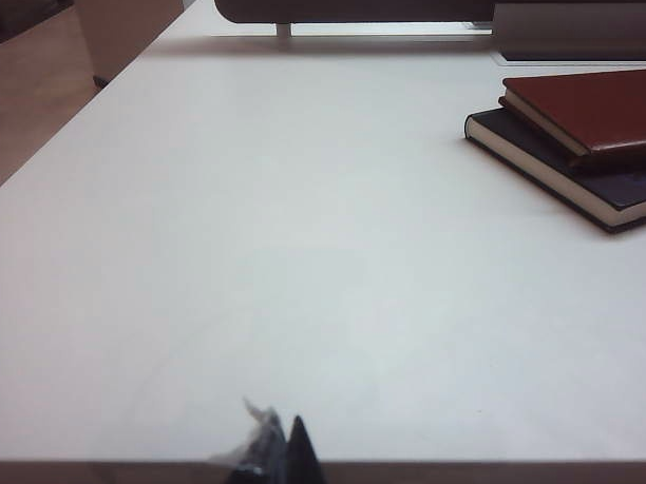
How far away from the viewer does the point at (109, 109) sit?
54.7 centimetres
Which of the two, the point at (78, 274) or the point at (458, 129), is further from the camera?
the point at (458, 129)
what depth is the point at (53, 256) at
33.6 centimetres
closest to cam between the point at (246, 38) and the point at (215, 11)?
the point at (246, 38)
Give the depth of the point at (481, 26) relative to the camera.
78.1 centimetres
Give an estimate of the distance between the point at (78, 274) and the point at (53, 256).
3.2 centimetres
